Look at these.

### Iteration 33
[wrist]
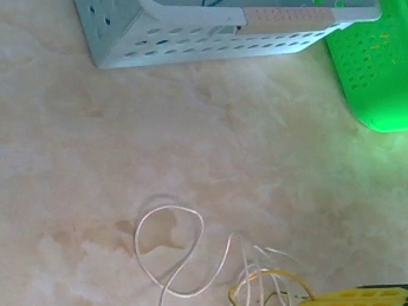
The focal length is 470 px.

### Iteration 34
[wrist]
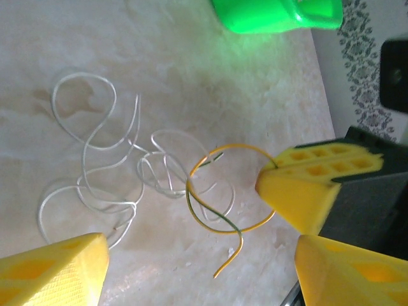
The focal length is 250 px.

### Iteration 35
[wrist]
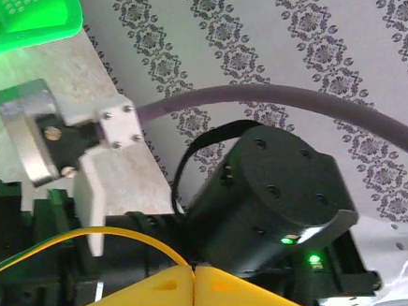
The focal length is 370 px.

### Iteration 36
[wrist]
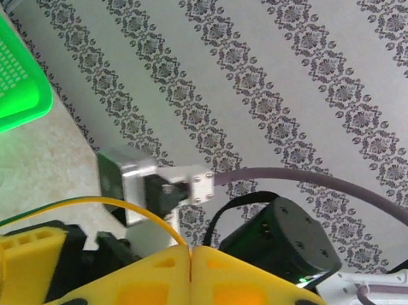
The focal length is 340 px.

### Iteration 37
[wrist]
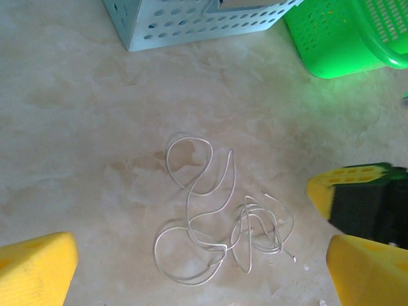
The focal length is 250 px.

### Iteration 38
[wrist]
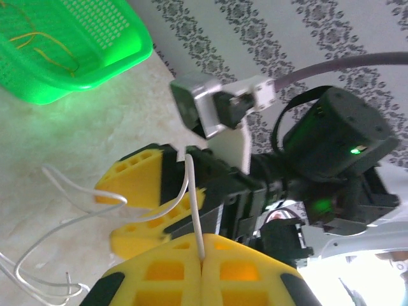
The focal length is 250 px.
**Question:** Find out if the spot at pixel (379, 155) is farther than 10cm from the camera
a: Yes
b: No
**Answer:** a

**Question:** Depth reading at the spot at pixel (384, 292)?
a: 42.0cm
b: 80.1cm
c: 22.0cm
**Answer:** b

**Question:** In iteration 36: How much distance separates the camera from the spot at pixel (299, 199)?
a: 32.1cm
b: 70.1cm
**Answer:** b

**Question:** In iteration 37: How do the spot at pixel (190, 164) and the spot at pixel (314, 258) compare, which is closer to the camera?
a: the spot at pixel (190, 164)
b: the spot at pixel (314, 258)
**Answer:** a

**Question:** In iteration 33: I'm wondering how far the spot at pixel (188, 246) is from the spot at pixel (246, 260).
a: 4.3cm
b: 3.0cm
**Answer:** a

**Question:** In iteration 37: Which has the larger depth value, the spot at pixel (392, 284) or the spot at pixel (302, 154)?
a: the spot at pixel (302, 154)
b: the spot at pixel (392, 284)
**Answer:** a

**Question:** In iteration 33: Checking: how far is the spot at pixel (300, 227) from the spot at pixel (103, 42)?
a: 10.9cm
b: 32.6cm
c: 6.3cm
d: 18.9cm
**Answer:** d

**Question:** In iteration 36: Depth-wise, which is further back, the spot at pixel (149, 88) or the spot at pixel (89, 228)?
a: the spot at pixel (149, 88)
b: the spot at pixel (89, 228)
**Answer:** a

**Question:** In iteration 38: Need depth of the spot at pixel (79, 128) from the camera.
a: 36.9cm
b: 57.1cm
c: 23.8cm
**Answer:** a

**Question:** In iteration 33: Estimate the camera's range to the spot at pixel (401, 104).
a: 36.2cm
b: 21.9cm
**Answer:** a

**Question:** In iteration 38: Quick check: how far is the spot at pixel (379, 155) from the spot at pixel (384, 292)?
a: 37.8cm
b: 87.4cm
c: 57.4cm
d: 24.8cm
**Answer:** b

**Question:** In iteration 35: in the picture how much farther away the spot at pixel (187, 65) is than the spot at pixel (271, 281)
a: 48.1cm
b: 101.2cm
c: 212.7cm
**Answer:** a

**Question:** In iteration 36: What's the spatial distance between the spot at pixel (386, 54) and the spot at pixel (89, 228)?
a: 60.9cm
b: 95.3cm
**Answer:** a

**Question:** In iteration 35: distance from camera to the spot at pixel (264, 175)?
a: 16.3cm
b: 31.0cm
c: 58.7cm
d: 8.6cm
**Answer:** a

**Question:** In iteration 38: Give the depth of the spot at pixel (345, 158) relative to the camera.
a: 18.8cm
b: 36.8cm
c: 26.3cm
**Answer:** a

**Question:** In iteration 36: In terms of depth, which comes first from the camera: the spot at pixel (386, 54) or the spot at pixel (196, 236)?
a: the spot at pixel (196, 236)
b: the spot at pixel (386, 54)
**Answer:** b

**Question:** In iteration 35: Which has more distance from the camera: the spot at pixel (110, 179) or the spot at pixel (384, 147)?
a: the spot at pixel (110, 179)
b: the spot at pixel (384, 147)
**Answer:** b

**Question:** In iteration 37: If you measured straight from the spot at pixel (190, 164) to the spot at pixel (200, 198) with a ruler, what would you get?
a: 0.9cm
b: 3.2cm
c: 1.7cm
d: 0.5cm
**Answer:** b

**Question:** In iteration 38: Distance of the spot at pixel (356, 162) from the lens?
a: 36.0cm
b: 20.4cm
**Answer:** b

